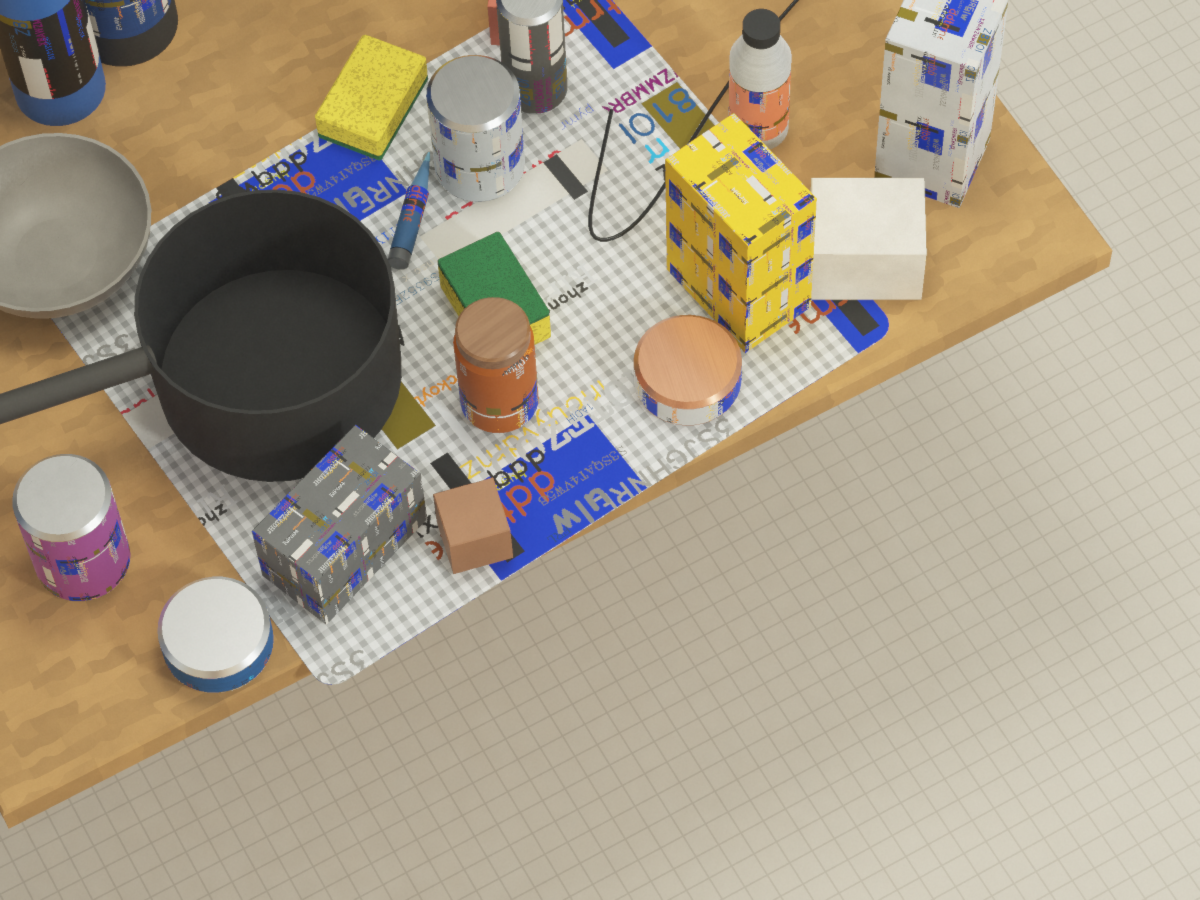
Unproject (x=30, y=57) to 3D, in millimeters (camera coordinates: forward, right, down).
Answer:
(2838, -457, -315)

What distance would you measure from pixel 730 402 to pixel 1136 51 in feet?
3.496

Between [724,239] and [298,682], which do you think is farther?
[298,682]

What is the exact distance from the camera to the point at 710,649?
3348 mm

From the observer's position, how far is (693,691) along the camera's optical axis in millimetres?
3328

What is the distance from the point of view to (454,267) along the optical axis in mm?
2802

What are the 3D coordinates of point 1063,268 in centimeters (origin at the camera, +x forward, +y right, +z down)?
(283.7, 37.2, -14.6)

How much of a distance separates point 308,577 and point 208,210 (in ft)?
1.030

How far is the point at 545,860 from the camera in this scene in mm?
3251

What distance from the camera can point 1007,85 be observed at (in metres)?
3.644

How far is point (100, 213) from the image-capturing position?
2.874m

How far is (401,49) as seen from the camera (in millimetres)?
2914

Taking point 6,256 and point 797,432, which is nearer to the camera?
point 6,256

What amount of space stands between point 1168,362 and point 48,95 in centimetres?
119.1

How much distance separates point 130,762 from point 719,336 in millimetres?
563

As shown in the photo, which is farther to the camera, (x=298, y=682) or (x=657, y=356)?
(x=298, y=682)

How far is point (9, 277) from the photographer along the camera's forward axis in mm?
2849

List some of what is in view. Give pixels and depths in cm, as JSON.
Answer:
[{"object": "bottle", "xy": [761, 77], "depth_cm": 280.6}]
